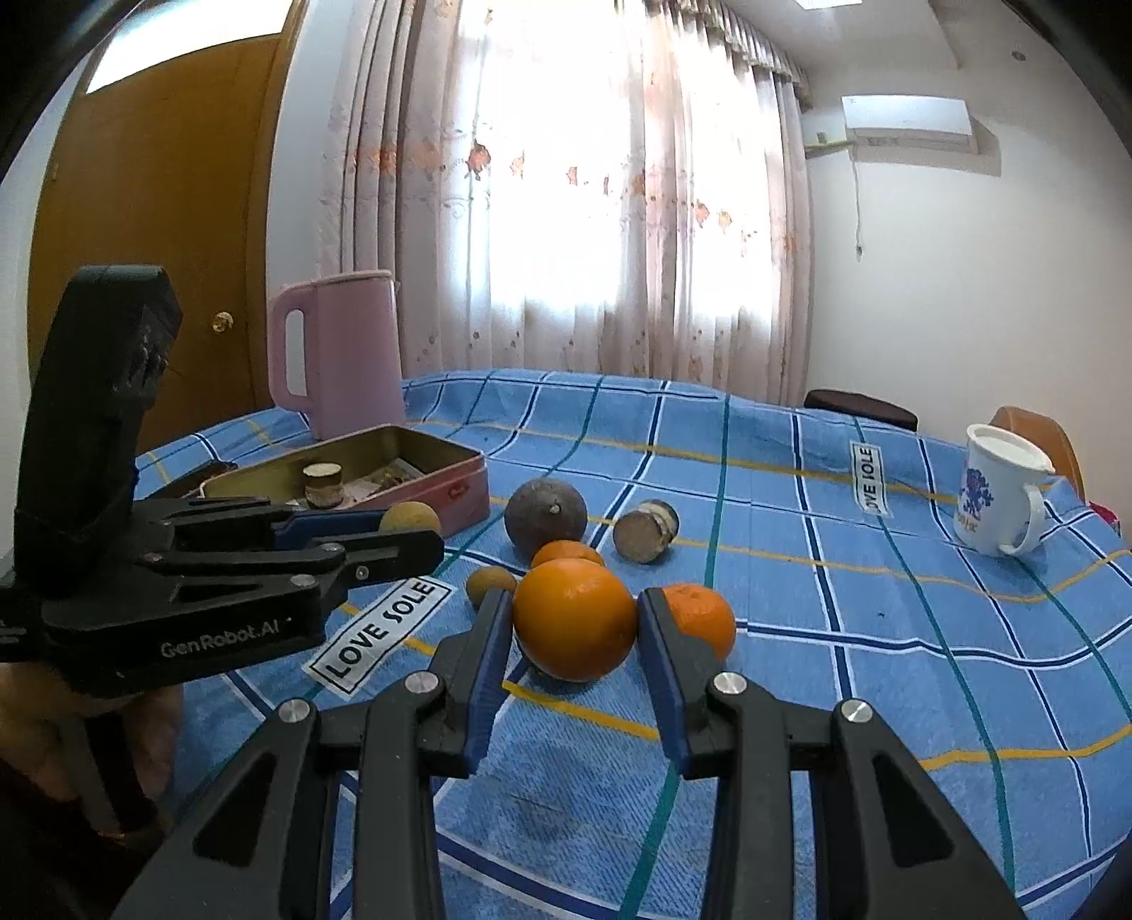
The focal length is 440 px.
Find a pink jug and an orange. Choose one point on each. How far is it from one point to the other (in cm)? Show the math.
Pink jug: pixel (351, 356), depth ≈ 47.5 cm
Orange: pixel (575, 614), depth ≈ 10.8 cm
Offset across the image ≈ 33.6 cm
Depth offset = 47.5 - 10.8 = 36.7 cm
Distance = √(offset across the image² + depth offset²) = √(33.6² + 36.7²) = 49.8 cm
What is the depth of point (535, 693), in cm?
17.1
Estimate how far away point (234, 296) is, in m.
0.817
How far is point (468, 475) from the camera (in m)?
0.297
